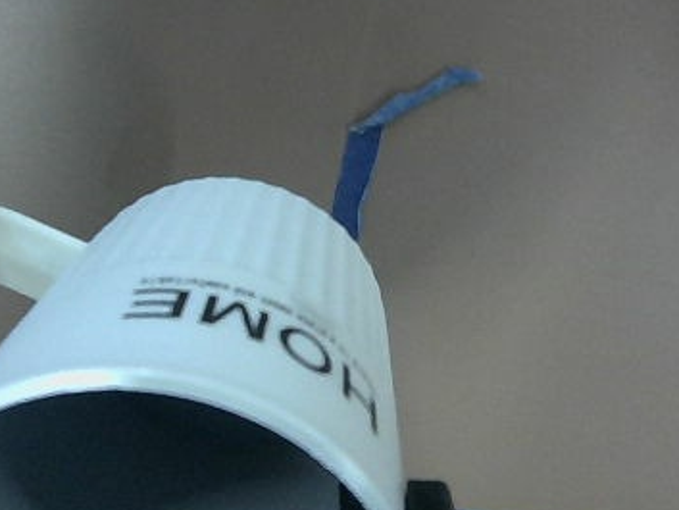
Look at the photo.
### For this image, determine the depth of the point at [622, 183]. Don't use digits.
Twenty-seven centimetres.

### Camera-to-point at [528, 27] range? Don't use digits.
Twenty-five centimetres.

### Give me the depth of the point at [81, 95]. Don't use digits.
Twenty-five centimetres.

